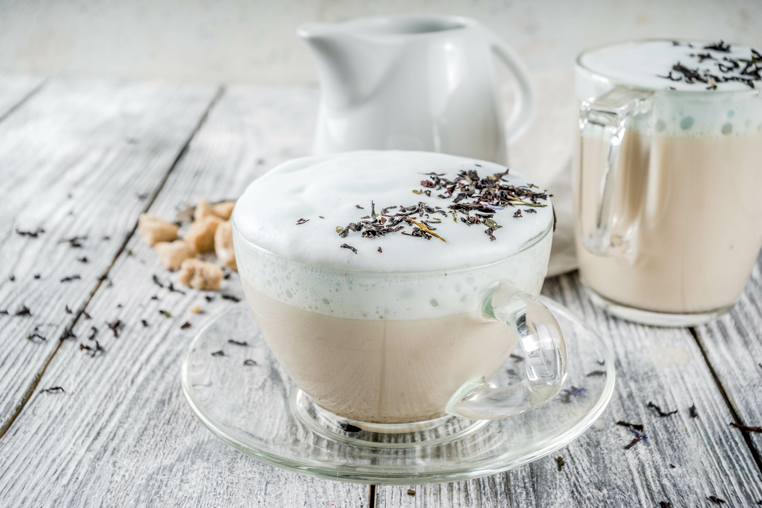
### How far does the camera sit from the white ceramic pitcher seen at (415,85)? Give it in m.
0.497 metres

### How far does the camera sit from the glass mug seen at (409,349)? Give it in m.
0.346 metres

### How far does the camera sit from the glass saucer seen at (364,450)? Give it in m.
0.361 metres

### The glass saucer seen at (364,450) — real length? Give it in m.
0.141 metres

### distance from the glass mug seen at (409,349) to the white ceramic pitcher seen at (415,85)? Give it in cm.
18.7 centimetres

